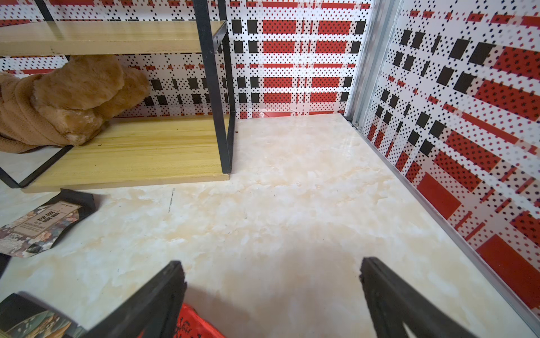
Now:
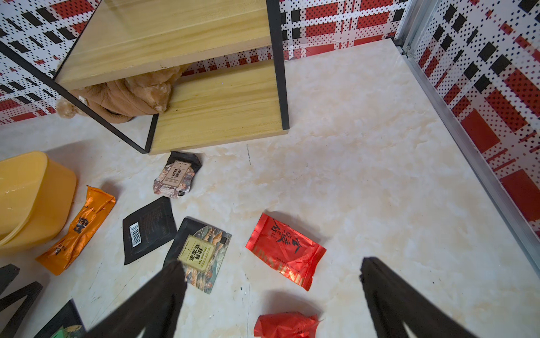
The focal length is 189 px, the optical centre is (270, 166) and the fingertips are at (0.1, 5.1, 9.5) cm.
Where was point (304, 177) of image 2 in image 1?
[239, 232]
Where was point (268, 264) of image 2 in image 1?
out of view
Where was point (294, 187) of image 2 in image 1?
[222, 246]
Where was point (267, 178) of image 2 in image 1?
[187, 232]
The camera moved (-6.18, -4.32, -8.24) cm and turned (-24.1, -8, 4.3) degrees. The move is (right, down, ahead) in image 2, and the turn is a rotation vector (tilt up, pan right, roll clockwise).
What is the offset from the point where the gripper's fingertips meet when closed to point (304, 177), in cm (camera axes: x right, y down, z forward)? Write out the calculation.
Same point in image 1: (239, 232)
Lens distortion: small
Without the rotation = (239, 232) rotated by (24.1, 8, -4.3) degrees = (269, 151)
Disparity in x = 269 - 304 = -35 px
Pixels from centre = 269 - 270 = -1 px
Depth = (focal length · move right - pixels from centre · move ahead) / disparity = (189 · (-6.18) - (-1) · (-8.24)) / (-35) = (-1168.02 - 8.24) / (-35) = -1176.26 / (-35) = 33.6 cm
Right of the camera ≈ 6.0 cm
Down from the camera ≈ 1.7 cm
From the fingertips = (right, down, depth) - fingertips = (6.0, 1.7, 33.6) - (0.1, 5.1, 9.5) = (5.9, -3.4, 24.1) cm
Between the fingers? no
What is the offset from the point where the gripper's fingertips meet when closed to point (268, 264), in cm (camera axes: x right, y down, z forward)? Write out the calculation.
Same point in image 1: out of view, so can't triangulate
Depth ≈ 26.5 cm
Right of the camera ≈ -0.3 cm
Down from the camera ≈ 12.7 cm
From the fingertips = (right, down, depth) - fingertips = (-0.3, 12.7, 26.5) - (0.1, 5.1, 9.5) = (-0.4, 7.6, 17.0) cm
Between the fingers? no
